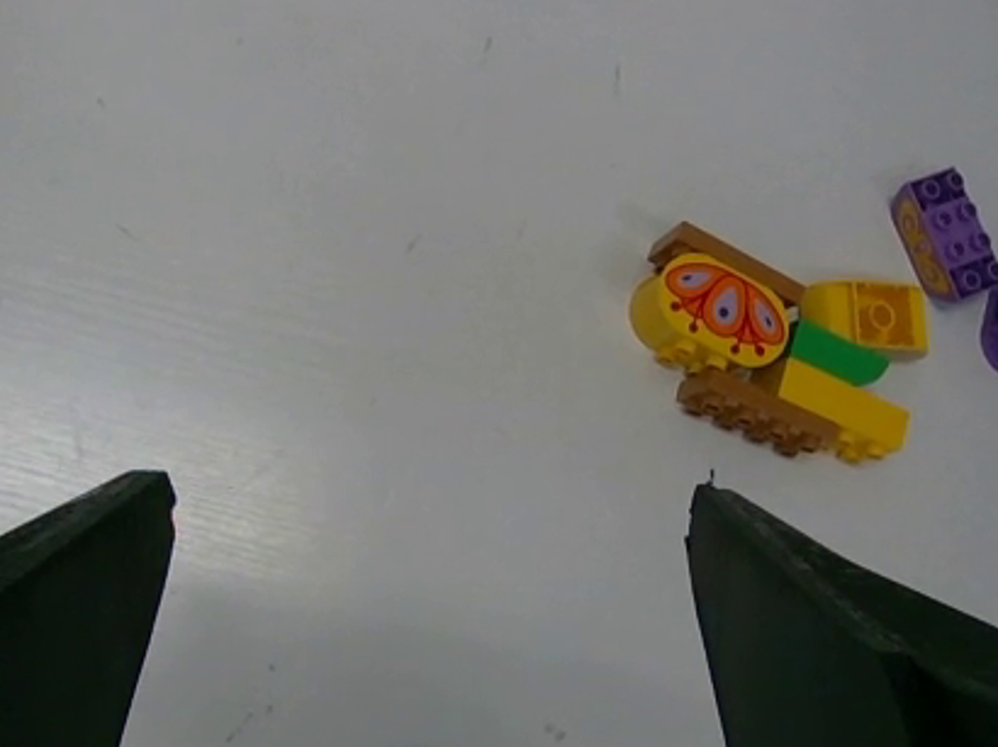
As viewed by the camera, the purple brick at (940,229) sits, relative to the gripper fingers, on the right.
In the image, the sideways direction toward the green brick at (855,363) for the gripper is right.
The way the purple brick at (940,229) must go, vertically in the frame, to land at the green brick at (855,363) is down.
